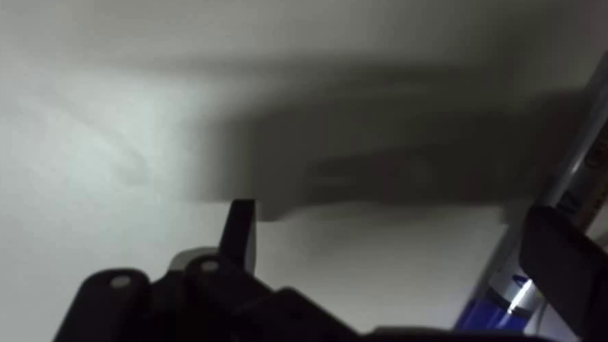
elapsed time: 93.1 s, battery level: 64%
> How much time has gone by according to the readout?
The elapsed time is 93.1 s.
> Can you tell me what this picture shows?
It is a dim close-up of a pale, smooth surface with a blurry shadow across it, dark gripper parts along the bottom and right, and a slim marker-like object with a blue end on the right.
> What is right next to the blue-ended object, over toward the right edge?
A black gripper finger is right next to it.
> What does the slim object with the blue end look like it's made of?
It looks like it's made of shiny plastic.
> Give me the depth of the marker at (606,144). (in metres)
0.16m
